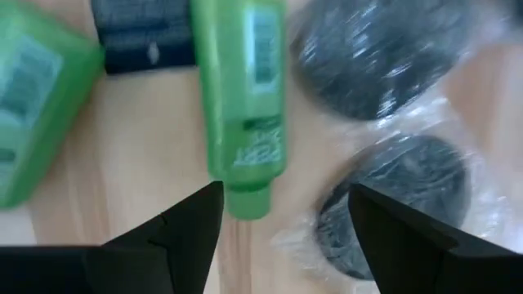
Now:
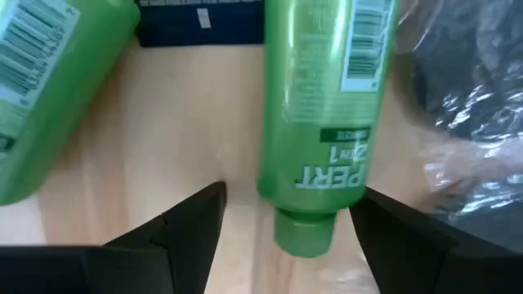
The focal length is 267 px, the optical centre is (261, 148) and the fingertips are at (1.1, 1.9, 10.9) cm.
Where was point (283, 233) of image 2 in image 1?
[233, 204]
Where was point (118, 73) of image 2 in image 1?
[91, 98]
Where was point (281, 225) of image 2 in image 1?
[230, 197]
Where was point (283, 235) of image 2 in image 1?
[233, 205]
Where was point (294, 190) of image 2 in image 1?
[233, 168]
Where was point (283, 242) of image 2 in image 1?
[233, 210]
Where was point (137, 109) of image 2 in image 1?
[108, 125]
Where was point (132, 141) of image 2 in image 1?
[107, 149]
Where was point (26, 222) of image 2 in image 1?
[21, 225]
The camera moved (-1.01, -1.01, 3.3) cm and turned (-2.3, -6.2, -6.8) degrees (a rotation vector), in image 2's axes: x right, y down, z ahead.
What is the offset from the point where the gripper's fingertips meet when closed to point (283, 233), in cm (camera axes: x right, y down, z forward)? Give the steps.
In image 1: (233, 204)
Lens distortion: small
With the camera's turn undone = (233, 204) rotated by (2.3, 6.2, 6.8) degrees = (256, 191)
Disparity in y = 191 − 233 = -42 px
Pixels from centre = 191 − 148 = 43 px
Depth = (focal length × move down − pixels from centre × move ahead) / disparity = (267 × (-1.01) − 43 × 3.3) / (-42) = (-269.67 − 141.9) / (-42) = -411.57 / (-42) = 9.8 cm
Right of the camera = (x − centre x) × depth / focal length = (283 − 261) × 9.8 / 267 = 0.8 cm
Down from the camera = (y − centre y) × depth / focal length = (233 − 148) × 9.8 / 267 = 3.1 cm
Offset = (right, down, depth) − fingertips = (0.8, 3.1, 9.8) − (1.1, 1.9, 10.9) = (-0.3, 1.2, -1.1) cm
Would the fingertips close on that exact spot? yes
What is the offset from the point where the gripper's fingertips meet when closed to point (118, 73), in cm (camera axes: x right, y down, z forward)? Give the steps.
In image 1: (91, 98)
Lens distortion: small
With the camera's turn undone = (91, 98) rotated by (2.3, 6.2, 6.8) degrees = (135, 73)
Disparity in x = 135 − 118 = 17 px
Pixels from centre = 135 − 261 = -126 px
Depth = (focal length × move right − pixels from centre × move ahead) / disparity = (267 × (-1.01) − (-126) × 3.3) / 17 = (-269.67 − (-415.8)) / 17 = 146.13 / 17 = 8.6 cm
Right of the camera = (x − centre x) × depth / focal length = (118 − 261) × 8.6 / 267 = -4.6 cm
Down from the camera = (y − centre y) × depth / focal length = (73 − 148) × 8.6 / 267 = -2.4 cm
Offset = (right, down, depth) − fingertips = (-4.6, -2.4, 8.6) − (1.1, 1.9, 10.9) = (-5.7, -4.3, -2.3) cm
Would the fingertips close on that exact spot? no
